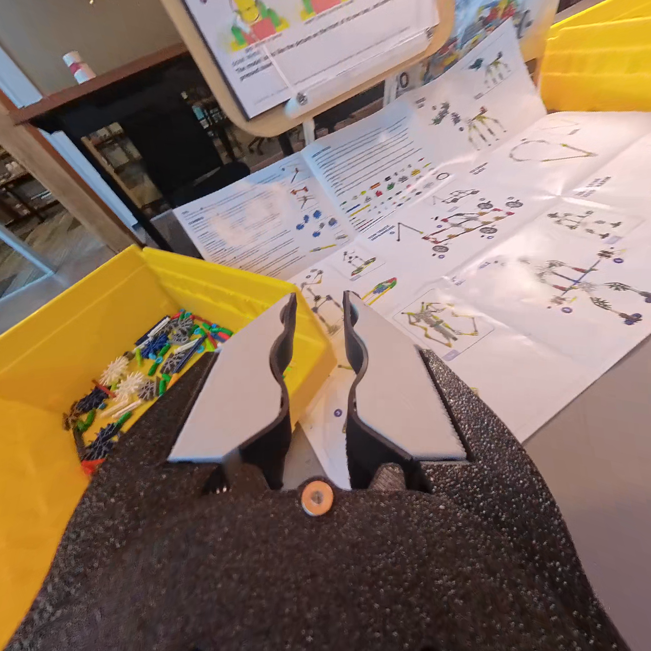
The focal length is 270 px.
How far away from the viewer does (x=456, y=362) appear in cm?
22.1

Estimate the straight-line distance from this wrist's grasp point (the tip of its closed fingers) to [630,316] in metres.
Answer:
0.23

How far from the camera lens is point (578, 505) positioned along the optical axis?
14.7cm

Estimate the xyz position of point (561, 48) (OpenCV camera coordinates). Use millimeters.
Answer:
(347, -407, 402)

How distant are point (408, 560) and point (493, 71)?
2.038 feet

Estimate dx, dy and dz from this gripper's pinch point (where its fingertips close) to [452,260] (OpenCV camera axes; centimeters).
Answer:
(13.8, -5.6, 14.5)

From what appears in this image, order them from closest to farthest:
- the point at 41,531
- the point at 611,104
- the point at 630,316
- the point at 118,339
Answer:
1. the point at 41,531
2. the point at 630,316
3. the point at 118,339
4. the point at 611,104

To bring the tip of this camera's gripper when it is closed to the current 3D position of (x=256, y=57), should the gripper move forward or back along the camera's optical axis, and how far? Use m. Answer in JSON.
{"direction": "forward", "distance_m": 0.139}

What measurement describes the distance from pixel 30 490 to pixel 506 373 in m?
0.35

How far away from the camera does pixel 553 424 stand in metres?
0.17

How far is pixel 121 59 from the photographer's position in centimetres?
261.5

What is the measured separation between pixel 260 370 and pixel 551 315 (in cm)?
24.7

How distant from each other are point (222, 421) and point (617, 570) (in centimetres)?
19.7

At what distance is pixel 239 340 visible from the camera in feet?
0.33

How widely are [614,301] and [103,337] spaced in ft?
1.68

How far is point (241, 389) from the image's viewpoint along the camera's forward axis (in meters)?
0.08

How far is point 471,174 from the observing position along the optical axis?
0.40 metres

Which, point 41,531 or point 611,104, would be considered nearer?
point 41,531

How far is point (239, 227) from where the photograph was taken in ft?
1.15

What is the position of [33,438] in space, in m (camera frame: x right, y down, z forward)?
(-0.267, 0.104, 0.250)

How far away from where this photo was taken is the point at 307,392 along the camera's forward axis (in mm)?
202

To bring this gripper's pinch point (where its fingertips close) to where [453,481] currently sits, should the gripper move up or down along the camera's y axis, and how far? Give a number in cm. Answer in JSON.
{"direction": "down", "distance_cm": 4.8}

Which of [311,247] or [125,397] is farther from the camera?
[311,247]

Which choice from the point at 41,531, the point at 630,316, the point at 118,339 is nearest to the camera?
the point at 41,531

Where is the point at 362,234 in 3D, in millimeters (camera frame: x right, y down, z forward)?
(53, -128, 384)

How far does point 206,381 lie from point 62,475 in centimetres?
25.8

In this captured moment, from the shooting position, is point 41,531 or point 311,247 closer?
point 41,531
